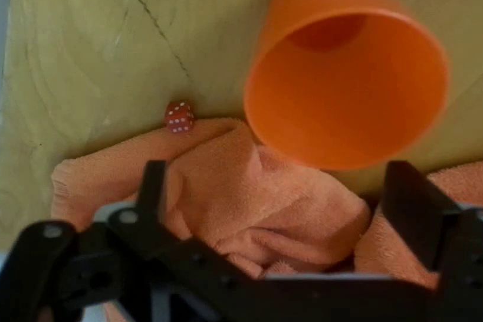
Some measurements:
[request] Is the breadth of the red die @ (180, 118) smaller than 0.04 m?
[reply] yes
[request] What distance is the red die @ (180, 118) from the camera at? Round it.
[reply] 0.28 m
